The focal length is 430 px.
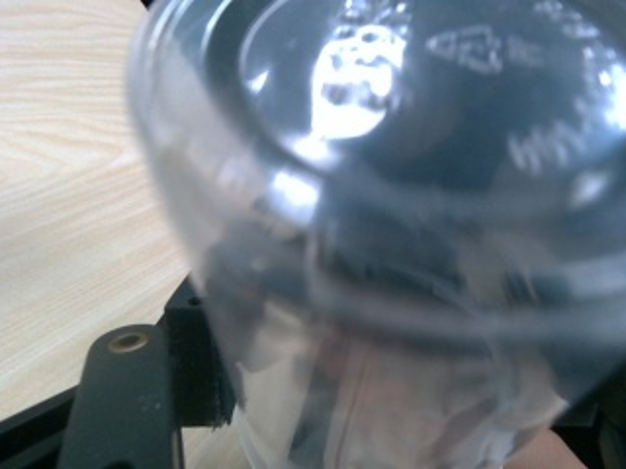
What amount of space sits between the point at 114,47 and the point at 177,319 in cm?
39.8

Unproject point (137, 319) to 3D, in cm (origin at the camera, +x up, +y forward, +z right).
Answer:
(-5.0, 25.4, -10.3)

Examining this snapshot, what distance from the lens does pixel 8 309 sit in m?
0.201

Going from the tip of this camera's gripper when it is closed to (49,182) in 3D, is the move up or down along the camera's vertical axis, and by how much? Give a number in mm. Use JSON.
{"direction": "up", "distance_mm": 38}

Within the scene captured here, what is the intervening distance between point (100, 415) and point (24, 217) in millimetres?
222

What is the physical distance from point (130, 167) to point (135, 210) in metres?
0.040

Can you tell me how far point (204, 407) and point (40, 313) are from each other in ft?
0.583

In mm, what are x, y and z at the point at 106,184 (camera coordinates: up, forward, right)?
(34, 293, -140)

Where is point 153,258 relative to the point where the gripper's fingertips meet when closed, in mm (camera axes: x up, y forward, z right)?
(-9, 178, -122)

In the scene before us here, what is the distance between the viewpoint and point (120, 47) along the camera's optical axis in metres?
0.398

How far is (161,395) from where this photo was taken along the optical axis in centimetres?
5.8

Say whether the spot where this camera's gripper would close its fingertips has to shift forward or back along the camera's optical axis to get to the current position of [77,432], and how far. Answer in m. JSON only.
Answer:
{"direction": "back", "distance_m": 0.062}

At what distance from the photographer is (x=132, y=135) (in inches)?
13.50

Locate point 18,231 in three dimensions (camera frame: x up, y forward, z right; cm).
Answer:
(0.2, 22.5, -15.2)

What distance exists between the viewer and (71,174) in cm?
27.3

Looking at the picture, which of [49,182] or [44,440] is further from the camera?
[49,182]

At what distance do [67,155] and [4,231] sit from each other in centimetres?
7.7

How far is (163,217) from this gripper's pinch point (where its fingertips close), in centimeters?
24.4

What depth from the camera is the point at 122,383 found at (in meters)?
0.060

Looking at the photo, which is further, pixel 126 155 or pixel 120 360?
pixel 126 155

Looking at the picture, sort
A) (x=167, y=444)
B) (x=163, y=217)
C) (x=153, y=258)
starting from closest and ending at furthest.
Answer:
1. (x=167, y=444)
2. (x=153, y=258)
3. (x=163, y=217)

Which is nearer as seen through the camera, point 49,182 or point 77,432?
point 77,432

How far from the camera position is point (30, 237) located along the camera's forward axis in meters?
0.229

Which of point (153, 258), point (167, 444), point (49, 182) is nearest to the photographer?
point (167, 444)

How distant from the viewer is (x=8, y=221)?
22.4 cm

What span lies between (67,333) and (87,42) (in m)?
0.263

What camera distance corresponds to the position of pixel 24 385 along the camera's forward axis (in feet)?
0.623
